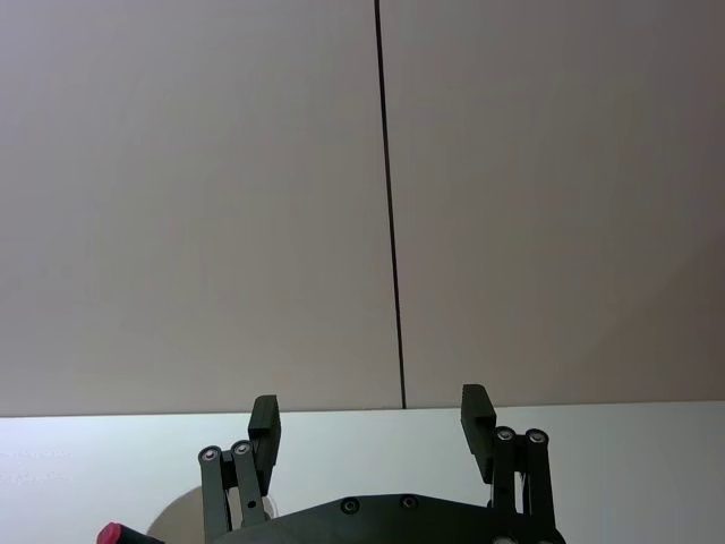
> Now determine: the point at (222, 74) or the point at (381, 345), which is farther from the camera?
The point at (381, 345).
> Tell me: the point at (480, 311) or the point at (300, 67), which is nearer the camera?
The point at (300, 67).
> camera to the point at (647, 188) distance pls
43 centimeters.
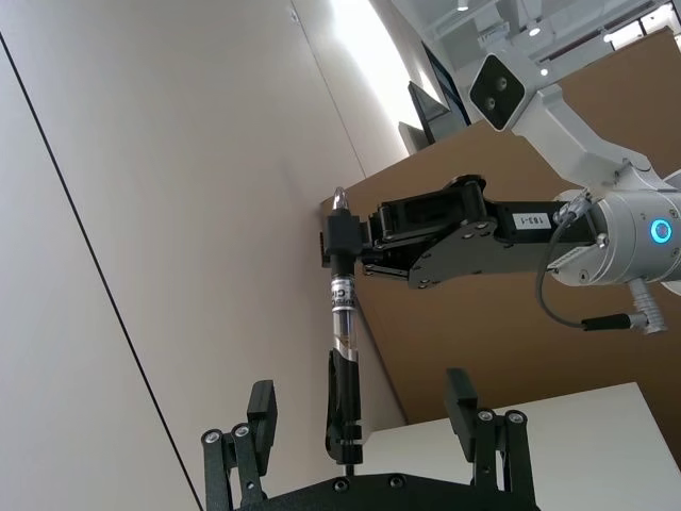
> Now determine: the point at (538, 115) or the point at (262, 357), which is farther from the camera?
The point at (262, 357).
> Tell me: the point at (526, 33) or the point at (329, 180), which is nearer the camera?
The point at (329, 180).
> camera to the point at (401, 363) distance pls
100 centimeters.
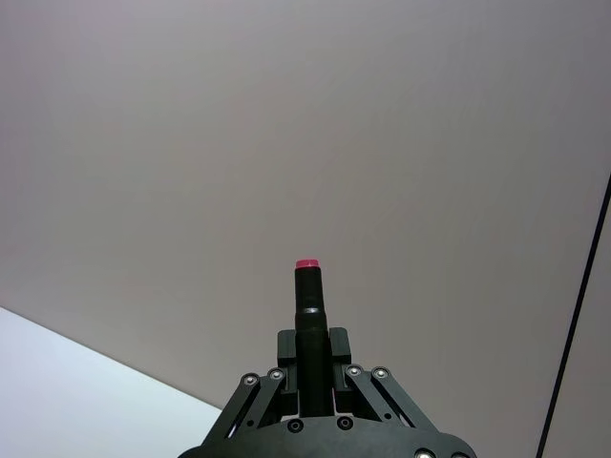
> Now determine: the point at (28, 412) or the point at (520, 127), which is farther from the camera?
The point at (28, 412).
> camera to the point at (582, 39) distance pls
30 centimeters.
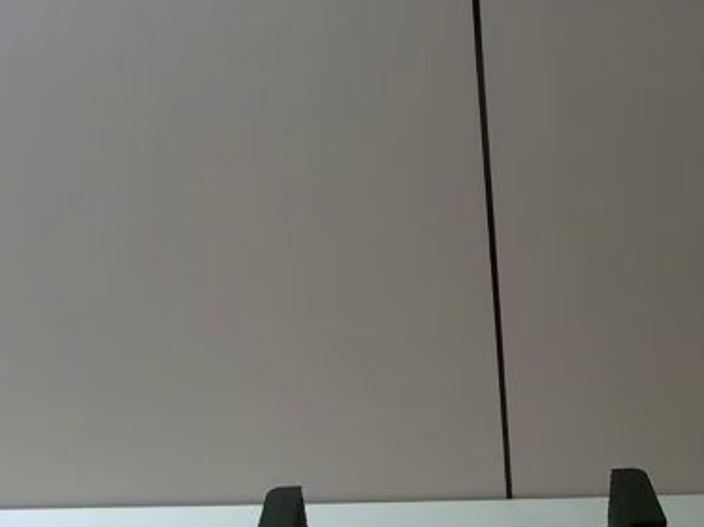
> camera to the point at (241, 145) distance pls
49 centimeters.
